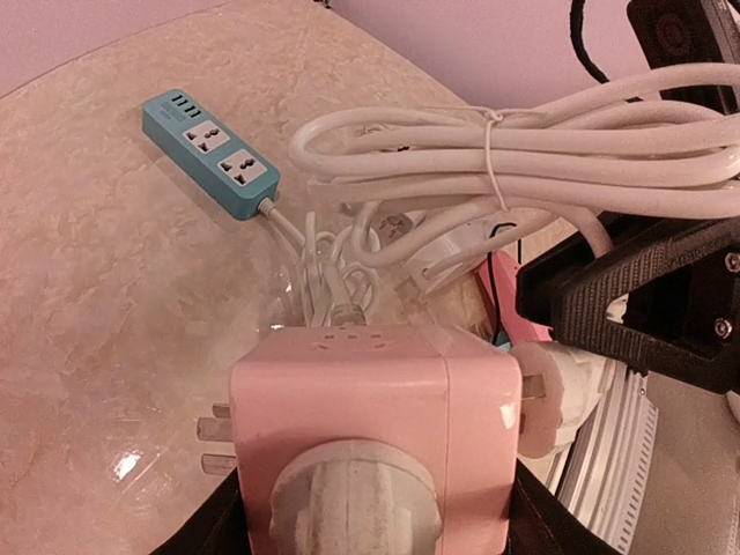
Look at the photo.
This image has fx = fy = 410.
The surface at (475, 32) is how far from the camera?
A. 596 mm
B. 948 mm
A
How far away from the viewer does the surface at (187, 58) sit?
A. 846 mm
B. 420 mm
B
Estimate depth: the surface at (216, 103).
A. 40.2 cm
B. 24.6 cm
A
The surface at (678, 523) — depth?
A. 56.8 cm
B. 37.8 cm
B
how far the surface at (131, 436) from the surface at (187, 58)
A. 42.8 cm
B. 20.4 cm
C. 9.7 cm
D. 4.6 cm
A
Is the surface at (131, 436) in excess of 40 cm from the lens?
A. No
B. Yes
A
